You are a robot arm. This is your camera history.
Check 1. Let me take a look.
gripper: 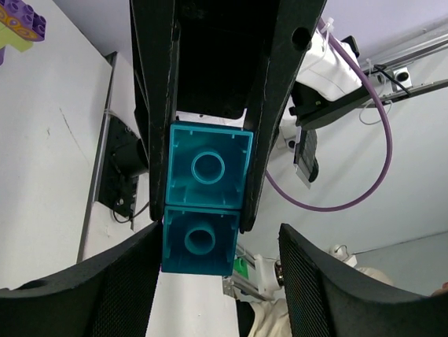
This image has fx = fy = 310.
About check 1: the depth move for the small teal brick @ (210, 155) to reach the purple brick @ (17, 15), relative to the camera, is farther
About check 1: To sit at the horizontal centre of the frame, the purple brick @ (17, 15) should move right.
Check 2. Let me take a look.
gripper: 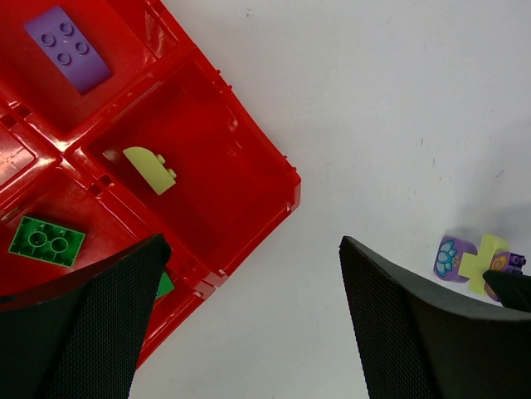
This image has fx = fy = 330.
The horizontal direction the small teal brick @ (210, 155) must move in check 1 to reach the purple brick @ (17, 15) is left.
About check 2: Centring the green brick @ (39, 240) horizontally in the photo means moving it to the right.
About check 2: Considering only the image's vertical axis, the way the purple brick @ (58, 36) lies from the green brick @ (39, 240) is up.
